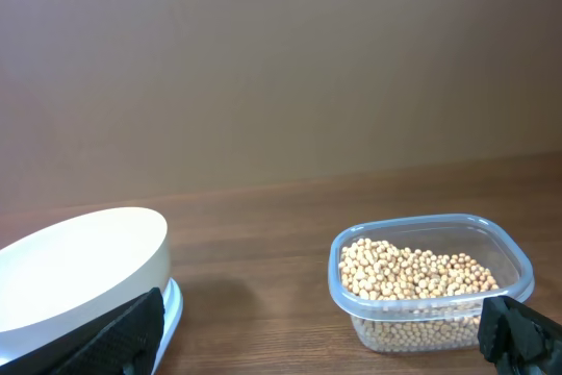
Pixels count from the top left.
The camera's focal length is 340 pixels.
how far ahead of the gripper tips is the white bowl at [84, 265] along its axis 22.0 cm
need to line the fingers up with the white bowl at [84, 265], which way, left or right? Left
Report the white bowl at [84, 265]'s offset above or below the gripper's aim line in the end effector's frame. 15.6 cm down
